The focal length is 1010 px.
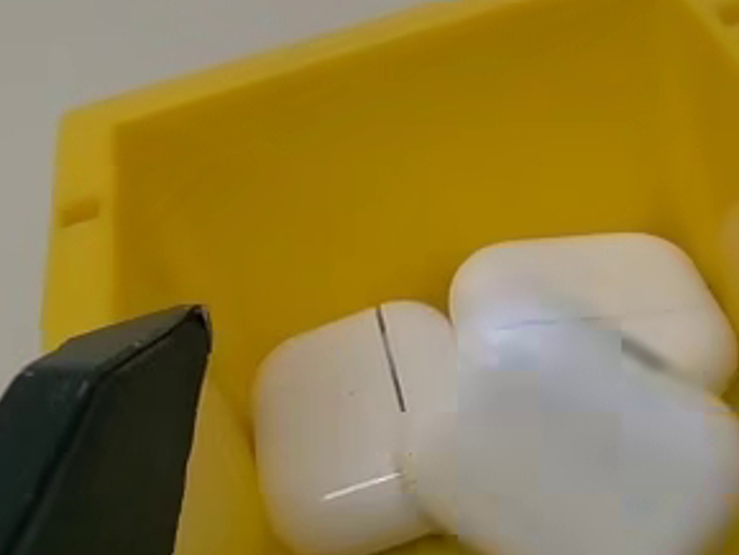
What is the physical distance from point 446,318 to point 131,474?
0.403 feet

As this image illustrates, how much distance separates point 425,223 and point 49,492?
13.3 centimetres

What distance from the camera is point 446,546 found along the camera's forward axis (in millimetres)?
184

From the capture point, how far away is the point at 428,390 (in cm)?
18.3

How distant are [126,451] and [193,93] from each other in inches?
4.07

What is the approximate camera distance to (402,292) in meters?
0.201

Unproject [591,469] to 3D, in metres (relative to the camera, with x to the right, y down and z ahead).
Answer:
(0.037, 0.032, 0.164)

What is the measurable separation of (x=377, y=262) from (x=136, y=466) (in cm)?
11.9

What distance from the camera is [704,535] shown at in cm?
15.7

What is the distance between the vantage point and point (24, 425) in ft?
0.237

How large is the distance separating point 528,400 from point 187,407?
0.290 ft

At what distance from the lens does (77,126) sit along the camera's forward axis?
0.179m

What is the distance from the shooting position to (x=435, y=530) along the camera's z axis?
0.182 metres

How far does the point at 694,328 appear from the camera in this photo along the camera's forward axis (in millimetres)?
175

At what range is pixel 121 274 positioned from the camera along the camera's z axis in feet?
0.514

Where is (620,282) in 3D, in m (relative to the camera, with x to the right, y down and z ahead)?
(0.047, 0.001, 0.184)

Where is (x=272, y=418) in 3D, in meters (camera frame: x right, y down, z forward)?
(-0.018, 0.026, 0.189)
